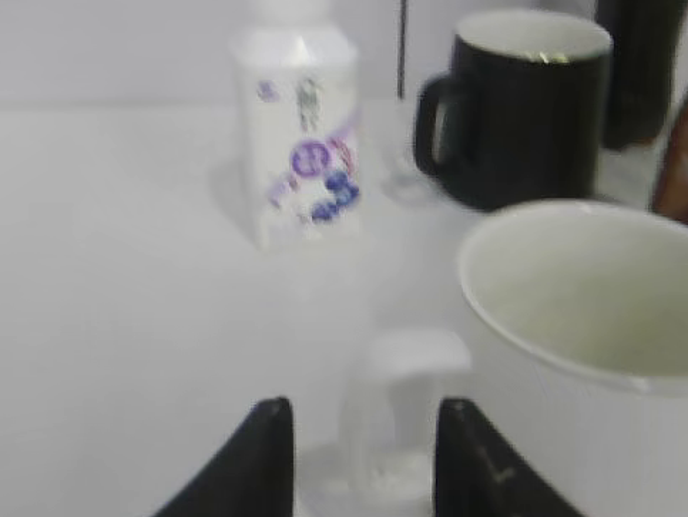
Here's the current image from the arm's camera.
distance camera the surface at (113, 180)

About 410 mm from the camera.

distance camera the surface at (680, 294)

About 203 mm from the camera.

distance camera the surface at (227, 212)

About 380 mm from the camera.

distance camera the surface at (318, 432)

About 249 mm from the camera.

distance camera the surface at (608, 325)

About 214 mm from the camera.

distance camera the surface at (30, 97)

About 494 mm from the camera.

